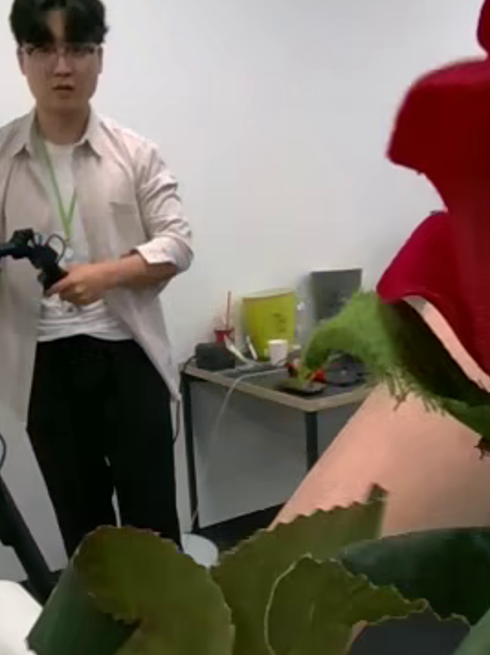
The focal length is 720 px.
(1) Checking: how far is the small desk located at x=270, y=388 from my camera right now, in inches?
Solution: About 85.1 inches from the camera.
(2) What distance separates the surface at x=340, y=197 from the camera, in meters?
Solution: 2.849 meters, roughly.
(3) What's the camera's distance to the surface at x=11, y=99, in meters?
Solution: About 2.183 meters.
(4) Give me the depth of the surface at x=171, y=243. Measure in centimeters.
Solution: Somewhere near 171.8 centimeters.
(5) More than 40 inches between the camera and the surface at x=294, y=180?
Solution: yes
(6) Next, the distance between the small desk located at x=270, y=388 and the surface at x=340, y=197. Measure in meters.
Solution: Looks like 0.998 meters.
